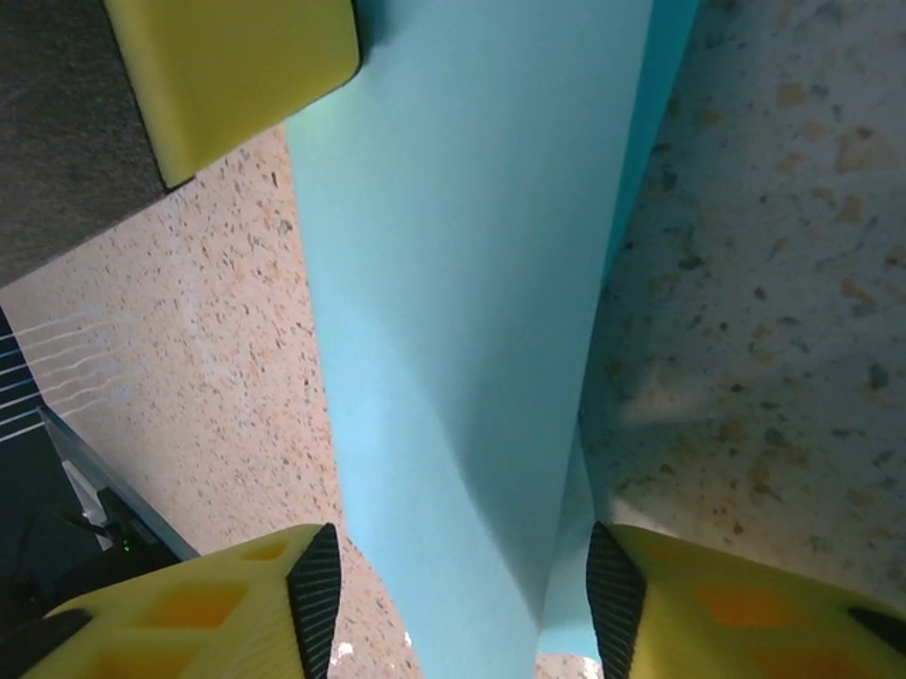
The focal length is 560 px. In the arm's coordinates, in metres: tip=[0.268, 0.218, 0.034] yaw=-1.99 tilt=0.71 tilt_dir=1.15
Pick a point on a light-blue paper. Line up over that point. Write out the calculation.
Light-blue paper: at (467, 177)
Spot straight below the gripper: (548, 473)
Offset right in the picture ≈ -0.019 m
Offset up in the picture ≈ 0.056 m
Picture right, in the arm's axes = (cos(yaw), sin(yaw)) = (cos(-1.99), sin(-1.99)) = (-0.407, -0.913)
Picture up, in the arm's axes = (-sin(yaw), cos(yaw)) = (0.913, -0.407)
Move = offset right * picture right + offset up * picture up = -0.019 * (-0.407, -0.913) + 0.056 * (0.913, -0.407) = (0.059, -0.005) m
Goal = tip + move = (0.268, 0.218) + (0.059, -0.005) = (0.327, 0.213) m
Length of the move = sqrt(0.059^2 + (-0.005)^2) = 0.059 m
Lined up before the move (within 0.02 m)? 0.059 >= 0.02, so no
